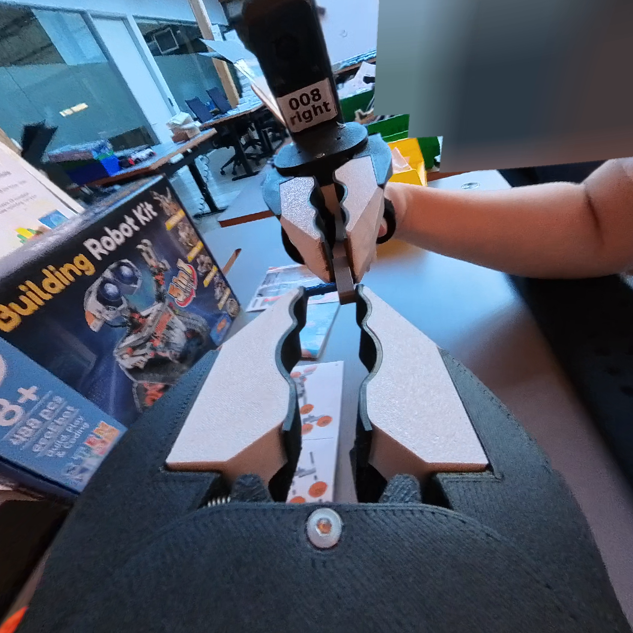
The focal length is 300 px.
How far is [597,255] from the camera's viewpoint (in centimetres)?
29.4

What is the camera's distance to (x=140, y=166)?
7.352 feet

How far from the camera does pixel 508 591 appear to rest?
0.042 meters

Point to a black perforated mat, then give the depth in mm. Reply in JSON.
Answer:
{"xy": [616, 347], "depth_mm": 259}

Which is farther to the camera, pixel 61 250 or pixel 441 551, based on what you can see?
pixel 61 250

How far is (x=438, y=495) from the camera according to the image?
2.31 inches

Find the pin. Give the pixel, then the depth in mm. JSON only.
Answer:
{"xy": [318, 289], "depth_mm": 152}

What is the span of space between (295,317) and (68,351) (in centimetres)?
25.5

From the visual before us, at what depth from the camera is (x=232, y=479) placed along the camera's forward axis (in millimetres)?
65

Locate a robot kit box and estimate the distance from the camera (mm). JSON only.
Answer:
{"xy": [102, 277], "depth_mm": 302}

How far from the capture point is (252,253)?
69.0cm

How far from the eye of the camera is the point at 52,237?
11.27 inches

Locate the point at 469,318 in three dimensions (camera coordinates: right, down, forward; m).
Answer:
(0.190, 0.001, 0.363)

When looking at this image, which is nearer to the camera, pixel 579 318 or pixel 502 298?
pixel 579 318

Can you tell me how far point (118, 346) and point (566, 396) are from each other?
0.427 m

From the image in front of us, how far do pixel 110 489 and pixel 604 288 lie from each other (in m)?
0.437

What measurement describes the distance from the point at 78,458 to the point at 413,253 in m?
0.492

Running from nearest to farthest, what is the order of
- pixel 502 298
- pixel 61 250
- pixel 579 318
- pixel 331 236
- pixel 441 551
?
pixel 441 551 → pixel 331 236 → pixel 61 250 → pixel 579 318 → pixel 502 298

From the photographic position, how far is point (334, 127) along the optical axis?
0.240 m

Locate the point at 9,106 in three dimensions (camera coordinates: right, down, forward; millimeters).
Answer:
(-3438, -2382, 3631)
